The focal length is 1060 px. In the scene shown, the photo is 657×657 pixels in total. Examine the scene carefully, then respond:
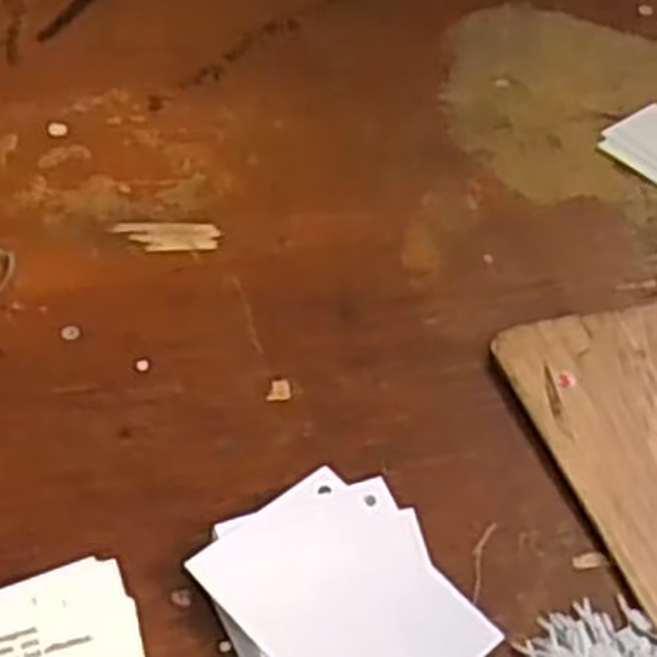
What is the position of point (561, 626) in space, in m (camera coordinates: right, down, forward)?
(0.090, 0.116, 0.406)

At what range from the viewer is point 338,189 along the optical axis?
58.3cm

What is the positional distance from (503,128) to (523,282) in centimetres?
13.3

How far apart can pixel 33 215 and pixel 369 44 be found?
25.6 centimetres

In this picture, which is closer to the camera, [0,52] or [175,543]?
[175,543]

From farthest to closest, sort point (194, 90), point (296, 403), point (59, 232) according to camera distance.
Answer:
point (194, 90) → point (59, 232) → point (296, 403)

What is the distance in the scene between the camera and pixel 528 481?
0.457 metres

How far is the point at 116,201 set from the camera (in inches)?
22.29

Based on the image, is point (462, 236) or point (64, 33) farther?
point (64, 33)

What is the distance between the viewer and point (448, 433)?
1.549ft

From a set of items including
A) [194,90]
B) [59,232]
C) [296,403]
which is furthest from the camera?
[194,90]

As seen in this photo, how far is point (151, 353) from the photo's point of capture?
49.7cm

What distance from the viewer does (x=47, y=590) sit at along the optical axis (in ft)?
1.212

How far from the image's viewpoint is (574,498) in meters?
0.449

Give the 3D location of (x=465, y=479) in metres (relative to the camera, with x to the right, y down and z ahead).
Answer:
(0.060, 0.066, 0.455)

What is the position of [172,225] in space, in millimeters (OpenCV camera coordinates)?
(-81, -54, 556)

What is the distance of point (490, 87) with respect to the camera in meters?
0.659

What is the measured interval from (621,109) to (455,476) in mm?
309

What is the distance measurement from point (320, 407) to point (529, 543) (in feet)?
0.366

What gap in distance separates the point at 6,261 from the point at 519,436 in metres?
0.264

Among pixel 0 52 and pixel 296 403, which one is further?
pixel 0 52

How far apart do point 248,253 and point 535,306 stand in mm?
150

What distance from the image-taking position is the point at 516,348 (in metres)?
0.502
